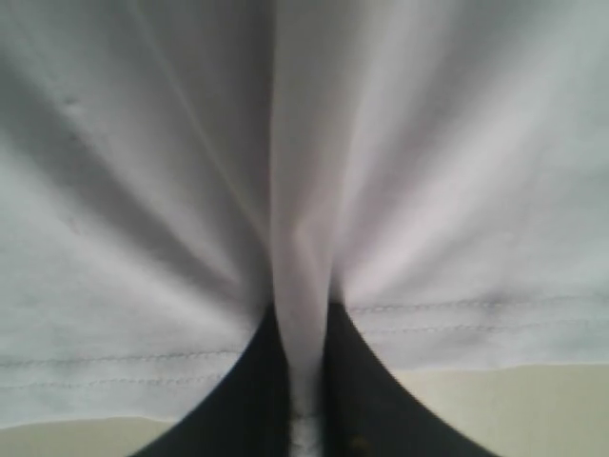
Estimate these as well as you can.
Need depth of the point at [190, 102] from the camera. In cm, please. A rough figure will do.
It's 9 centimeters away.
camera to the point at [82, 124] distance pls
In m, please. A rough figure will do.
Roughly 0.10 meters.
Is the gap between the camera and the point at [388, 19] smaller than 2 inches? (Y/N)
N.
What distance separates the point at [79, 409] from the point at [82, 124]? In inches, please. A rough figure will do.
~3 inches
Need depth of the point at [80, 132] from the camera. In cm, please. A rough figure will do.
That's 10 centimeters.
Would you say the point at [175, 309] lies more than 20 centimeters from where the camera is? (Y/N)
N.
